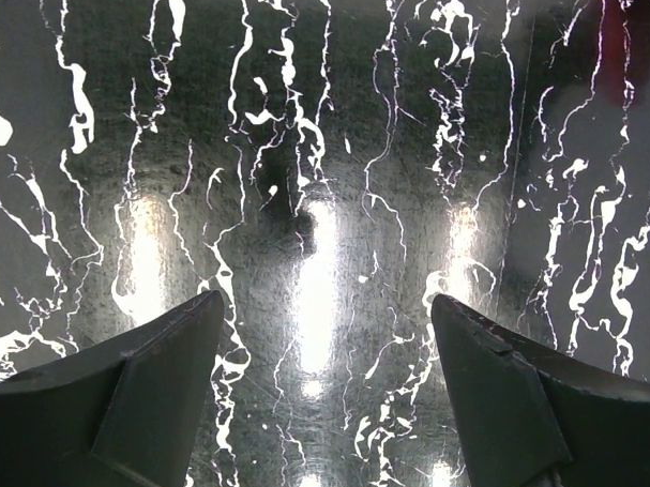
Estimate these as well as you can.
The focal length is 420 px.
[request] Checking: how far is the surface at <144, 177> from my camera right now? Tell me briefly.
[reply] Approximately 26.9 cm.
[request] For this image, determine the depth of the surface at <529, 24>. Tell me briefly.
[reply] Roughly 29.6 cm from the viewpoint.
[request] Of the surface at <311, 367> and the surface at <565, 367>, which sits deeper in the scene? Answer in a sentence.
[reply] The surface at <311, 367> is deeper.
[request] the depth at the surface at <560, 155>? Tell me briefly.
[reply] Somewhere near 31.7 cm.
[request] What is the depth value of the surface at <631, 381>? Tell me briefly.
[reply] Maybe 7.3 cm.
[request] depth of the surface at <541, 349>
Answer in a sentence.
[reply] The camera is 9.3 cm from the surface at <541, 349>.
